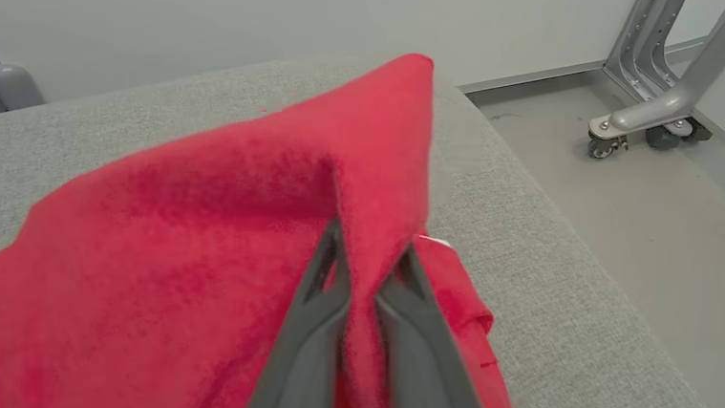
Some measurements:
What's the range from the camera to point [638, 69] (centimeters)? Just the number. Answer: 86.0
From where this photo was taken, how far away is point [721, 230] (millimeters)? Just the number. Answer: 662
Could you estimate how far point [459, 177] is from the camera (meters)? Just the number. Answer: 0.286
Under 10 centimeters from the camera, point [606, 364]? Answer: no
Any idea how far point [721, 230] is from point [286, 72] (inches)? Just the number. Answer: 25.9
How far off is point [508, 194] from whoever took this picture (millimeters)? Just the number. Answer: 279
